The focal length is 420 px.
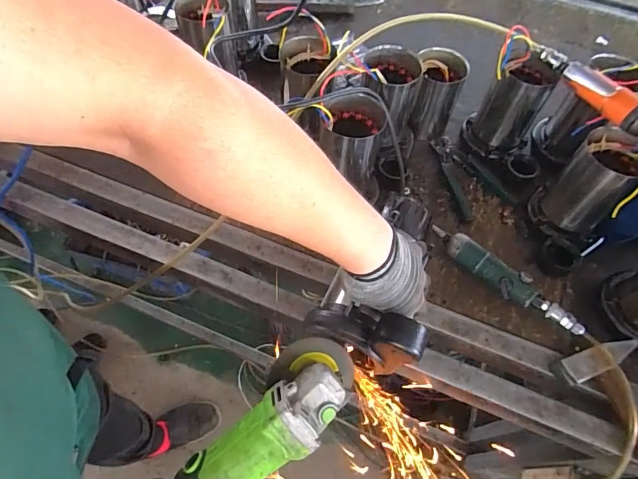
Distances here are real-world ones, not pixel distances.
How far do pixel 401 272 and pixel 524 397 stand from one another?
0.903ft

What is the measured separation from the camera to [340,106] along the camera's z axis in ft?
2.033

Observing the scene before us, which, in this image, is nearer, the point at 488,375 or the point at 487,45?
the point at 488,375

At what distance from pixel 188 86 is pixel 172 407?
1.233m

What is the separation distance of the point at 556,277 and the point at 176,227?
603 mm

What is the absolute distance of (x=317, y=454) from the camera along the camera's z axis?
1229mm

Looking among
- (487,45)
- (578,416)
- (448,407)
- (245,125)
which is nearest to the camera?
(245,125)

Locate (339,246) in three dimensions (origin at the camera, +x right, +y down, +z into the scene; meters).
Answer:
(0.018, 0.006, 0.369)

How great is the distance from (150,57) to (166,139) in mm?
45

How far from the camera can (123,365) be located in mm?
1312

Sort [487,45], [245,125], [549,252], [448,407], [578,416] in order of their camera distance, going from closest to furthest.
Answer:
[245,125], [578,416], [549,252], [487,45], [448,407]

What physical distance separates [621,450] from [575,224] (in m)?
0.313

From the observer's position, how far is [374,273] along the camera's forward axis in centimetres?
40.9

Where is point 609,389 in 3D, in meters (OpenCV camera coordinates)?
(0.380, 0.196, 0.548)

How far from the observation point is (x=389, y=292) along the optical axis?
0.445 meters

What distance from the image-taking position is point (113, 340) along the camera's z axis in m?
1.334

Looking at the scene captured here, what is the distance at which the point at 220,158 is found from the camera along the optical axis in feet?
0.854

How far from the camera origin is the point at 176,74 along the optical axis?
233 mm

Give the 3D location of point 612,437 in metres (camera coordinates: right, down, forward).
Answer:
(0.377, 0.255, 0.538)

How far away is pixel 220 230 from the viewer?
2.172 ft

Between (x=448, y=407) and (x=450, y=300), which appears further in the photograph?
(x=448, y=407)

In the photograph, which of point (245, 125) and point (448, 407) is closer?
point (245, 125)

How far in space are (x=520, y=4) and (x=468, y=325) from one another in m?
0.859
